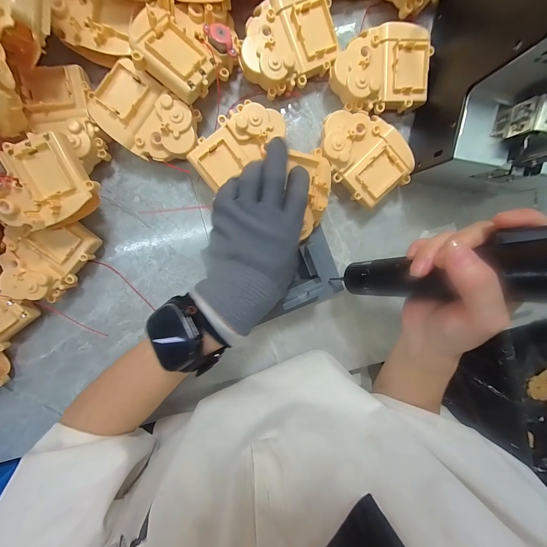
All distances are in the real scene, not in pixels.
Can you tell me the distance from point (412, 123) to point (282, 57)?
15.9 centimetres

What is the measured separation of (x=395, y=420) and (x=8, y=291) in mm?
398

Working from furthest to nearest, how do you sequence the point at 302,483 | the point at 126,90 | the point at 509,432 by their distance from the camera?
the point at 509,432
the point at 126,90
the point at 302,483

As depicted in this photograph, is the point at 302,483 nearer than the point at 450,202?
Yes

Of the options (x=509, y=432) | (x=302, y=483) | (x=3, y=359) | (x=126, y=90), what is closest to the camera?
(x=302, y=483)

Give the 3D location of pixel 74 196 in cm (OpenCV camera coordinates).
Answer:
(-17.5, -6.8, 22.5)

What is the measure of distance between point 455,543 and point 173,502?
18.6 cm

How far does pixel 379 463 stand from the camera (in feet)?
0.655

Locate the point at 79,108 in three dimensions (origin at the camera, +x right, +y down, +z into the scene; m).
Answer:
(-0.185, -0.157, 0.244)

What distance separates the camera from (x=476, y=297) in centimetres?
15.5

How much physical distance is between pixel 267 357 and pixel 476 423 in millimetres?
513

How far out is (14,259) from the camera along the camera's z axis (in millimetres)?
253

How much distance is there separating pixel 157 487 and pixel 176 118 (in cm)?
31.7

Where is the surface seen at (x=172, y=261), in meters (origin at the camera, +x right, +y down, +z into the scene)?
(-0.117, -0.014, 0.298)

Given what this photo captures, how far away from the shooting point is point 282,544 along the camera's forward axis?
16.1 cm

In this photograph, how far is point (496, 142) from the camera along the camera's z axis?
0.729ft

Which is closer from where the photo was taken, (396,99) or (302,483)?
(302,483)

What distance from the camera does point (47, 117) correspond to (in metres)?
0.242

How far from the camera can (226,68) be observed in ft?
0.817

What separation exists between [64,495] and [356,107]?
1.373ft

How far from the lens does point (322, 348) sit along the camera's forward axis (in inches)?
12.94

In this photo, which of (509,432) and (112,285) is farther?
(509,432)

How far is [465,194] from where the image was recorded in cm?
31.0
